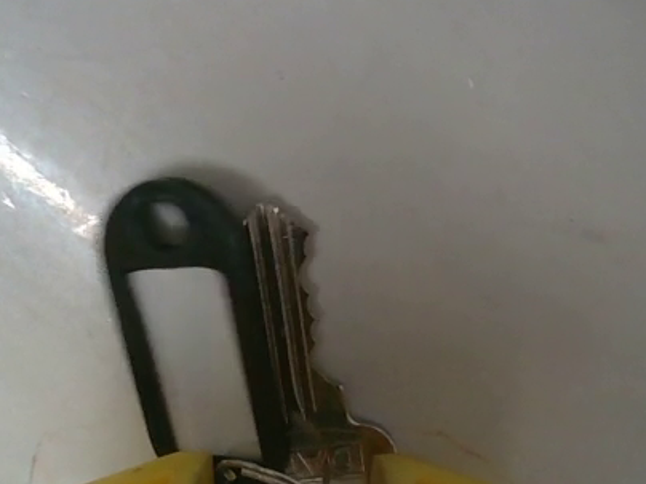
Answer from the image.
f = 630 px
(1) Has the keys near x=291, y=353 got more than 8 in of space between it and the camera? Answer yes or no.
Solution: No.
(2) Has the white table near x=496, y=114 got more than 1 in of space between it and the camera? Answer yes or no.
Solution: Yes.
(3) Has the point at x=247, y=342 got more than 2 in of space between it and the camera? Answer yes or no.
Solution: Yes.
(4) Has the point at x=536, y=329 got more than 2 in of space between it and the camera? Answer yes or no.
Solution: Yes.
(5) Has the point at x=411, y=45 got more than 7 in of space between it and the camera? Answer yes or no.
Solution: No.
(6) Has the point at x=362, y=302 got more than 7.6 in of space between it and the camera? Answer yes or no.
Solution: No.
